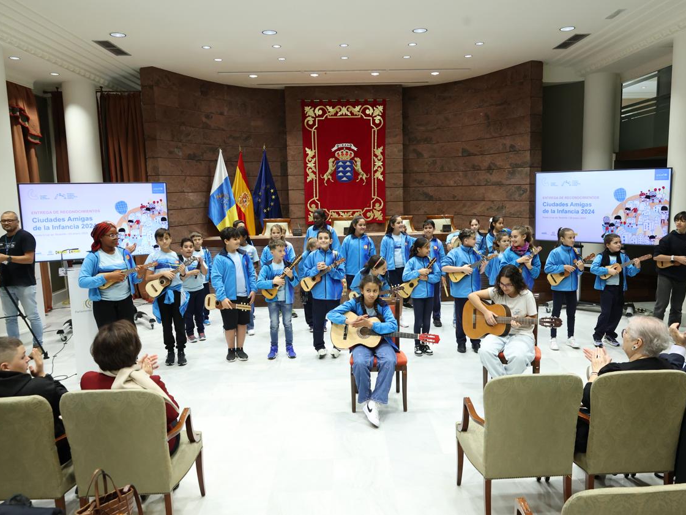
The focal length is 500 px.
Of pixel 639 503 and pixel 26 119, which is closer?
pixel 639 503

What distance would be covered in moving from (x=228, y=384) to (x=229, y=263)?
1260mm

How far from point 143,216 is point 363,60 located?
4357 millimetres

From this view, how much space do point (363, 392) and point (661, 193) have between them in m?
5.37

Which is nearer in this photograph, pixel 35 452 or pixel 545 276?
pixel 35 452

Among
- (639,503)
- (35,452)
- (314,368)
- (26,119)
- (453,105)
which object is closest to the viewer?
(639,503)

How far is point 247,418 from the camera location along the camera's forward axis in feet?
13.6

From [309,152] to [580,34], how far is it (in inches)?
208

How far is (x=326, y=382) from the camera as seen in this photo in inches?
193

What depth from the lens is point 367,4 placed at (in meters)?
5.70

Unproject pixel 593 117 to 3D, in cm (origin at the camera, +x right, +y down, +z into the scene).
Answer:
(445, -249, 892)

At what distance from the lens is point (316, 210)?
250 inches

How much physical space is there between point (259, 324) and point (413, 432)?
151 inches

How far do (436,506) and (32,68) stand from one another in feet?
27.5

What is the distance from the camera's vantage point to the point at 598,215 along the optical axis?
7.38 meters

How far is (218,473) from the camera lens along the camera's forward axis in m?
3.32

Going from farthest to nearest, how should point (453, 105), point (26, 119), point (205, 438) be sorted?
1. point (453, 105)
2. point (26, 119)
3. point (205, 438)

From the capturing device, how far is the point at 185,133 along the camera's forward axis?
9.17m

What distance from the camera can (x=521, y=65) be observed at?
8904mm

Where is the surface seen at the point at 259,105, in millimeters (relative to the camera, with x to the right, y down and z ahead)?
(-1741, -3164, 10376)

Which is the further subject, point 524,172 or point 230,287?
point 524,172

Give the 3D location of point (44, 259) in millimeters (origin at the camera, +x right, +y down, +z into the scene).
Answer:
(-3829, 24, 6394)

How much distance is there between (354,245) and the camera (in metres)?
6.60
